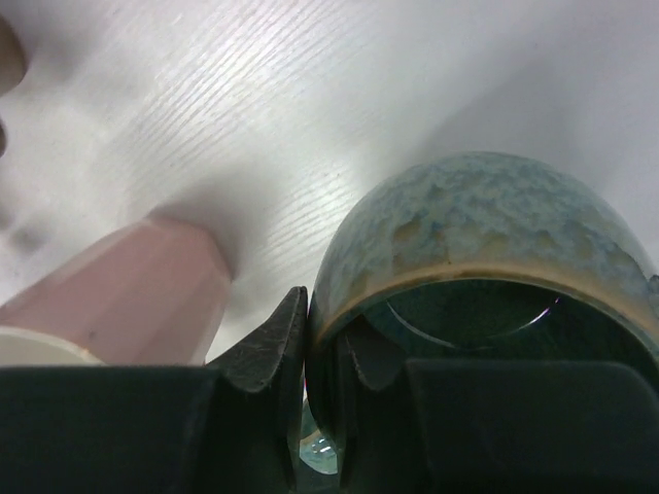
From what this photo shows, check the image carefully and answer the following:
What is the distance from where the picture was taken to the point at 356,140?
0.654 ft

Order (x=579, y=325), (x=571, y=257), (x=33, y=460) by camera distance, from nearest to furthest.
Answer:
(x=33, y=460) → (x=571, y=257) → (x=579, y=325)

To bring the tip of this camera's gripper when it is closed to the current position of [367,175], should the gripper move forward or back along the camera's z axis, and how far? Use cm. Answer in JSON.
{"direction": "forward", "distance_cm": 5.8}

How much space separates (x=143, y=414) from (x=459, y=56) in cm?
18.6

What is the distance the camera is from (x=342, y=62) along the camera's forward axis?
0.182 meters

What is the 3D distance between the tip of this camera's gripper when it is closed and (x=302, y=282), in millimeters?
98

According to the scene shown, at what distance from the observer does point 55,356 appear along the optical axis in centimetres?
14.0

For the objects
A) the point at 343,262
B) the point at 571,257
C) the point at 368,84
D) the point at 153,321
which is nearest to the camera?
the point at 571,257

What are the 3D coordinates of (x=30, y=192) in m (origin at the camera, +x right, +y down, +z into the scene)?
(-0.180, -0.033, 0.239)

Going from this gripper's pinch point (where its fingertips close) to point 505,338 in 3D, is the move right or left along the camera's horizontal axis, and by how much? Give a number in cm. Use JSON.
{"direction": "right", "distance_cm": 6.9}

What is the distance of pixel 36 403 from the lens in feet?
0.104

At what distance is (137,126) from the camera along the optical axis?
0.688 feet

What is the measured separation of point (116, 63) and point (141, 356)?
0.466 feet

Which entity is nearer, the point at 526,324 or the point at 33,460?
the point at 33,460

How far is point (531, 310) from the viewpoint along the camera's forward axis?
0.484 feet

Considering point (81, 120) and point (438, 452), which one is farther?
point (81, 120)

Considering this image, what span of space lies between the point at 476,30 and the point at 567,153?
7.2 centimetres

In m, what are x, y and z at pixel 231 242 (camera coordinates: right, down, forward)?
(-0.059, -0.003, 0.238)

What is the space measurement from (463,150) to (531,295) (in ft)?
0.268

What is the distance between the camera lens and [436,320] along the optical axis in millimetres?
156

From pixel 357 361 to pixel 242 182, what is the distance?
6.29 inches

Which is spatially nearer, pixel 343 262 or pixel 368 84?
pixel 343 262

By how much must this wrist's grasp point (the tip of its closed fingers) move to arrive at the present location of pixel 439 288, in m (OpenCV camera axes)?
(0.043, -0.003, 0.002)

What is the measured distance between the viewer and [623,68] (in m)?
0.169

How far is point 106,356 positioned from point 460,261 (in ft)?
0.407

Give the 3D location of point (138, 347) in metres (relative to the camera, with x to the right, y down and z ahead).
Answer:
(-0.073, 0.038, 0.152)

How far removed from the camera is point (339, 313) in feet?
0.315
